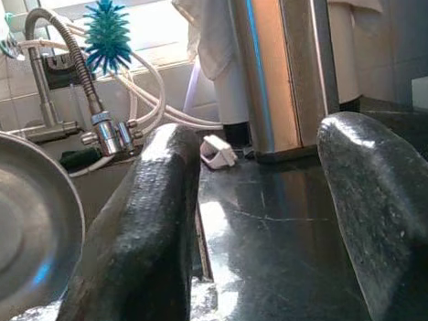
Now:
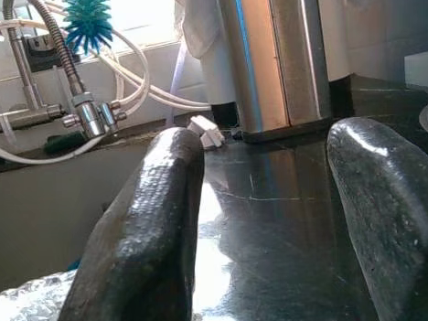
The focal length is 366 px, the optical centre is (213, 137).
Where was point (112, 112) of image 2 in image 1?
[129, 130]
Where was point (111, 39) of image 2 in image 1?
[129, 61]
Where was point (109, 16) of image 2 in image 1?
[128, 39]
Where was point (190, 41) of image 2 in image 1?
[205, 63]
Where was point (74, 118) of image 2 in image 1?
[92, 136]
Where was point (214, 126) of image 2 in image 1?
[227, 146]
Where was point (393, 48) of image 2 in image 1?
[401, 71]
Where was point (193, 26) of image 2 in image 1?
[208, 48]
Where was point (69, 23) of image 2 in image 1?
[90, 45]
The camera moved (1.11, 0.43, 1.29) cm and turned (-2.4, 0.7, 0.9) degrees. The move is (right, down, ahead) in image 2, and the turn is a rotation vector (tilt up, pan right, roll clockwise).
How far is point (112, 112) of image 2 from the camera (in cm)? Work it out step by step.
Match in image 1: (129, 130)
Lens distortion: small
With the camera's turn undone = (129, 130) rotated by (2.4, -0.7, -0.9) degrees = (124, 116)
Shift in x = 124 - 112 = 12 px
Pixels from centre = 124 - 213 = -89 px
Depth = (focal length · move right - pixels from centre · move ahead) / shift = (366 · 1.11 - (-89) · 1.29) / 12 = (406.26 - (-114.81)) / 12 = 521.07 / 12 = 43.4 cm
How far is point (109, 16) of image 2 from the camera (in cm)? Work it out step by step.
Match in image 1: (128, 39)
Lens distortion: small
With the camera's turn undone = (128, 39) rotated by (2.4, -0.7, -0.9) degrees = (121, 23)
Shift in x = 121 - 109 = 12 px
Pixels from centre = 121 - 213 = -92 px
Depth = (focal length · move right - pixels from centre · move ahead) / shift = (366 · 1.11 - (-92) · 1.29) / 12 = (406.26 - (-118.68)) / 12 = 524.94 / 12 = 43.7 cm
